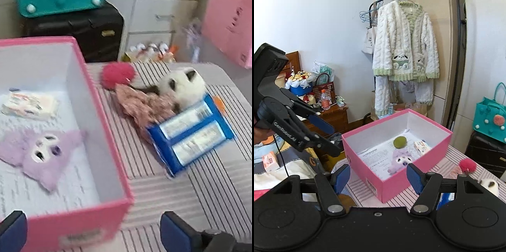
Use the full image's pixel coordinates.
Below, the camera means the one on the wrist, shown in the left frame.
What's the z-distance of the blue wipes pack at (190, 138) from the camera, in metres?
about 0.444 m
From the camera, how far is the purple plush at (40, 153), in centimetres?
about 39.0 cm
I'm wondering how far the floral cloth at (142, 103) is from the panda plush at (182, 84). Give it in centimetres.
about 8.1 cm
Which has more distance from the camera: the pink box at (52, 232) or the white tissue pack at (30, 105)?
the white tissue pack
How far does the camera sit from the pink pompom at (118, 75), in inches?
about 20.7 in
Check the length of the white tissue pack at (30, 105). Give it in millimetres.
about 85 mm
